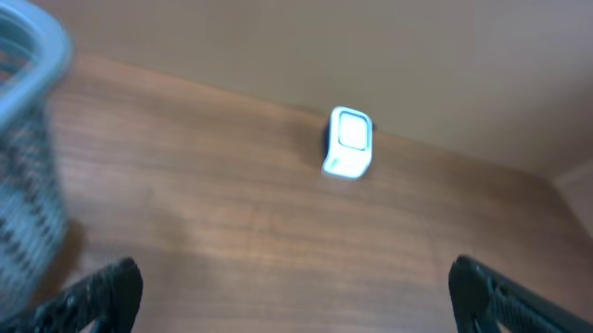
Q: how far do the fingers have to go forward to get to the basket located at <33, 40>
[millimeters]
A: 165 millimeters
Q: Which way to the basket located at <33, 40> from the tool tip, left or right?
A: left
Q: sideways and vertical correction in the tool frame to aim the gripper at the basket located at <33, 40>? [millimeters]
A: left: 193 millimeters; up: 60 millimeters
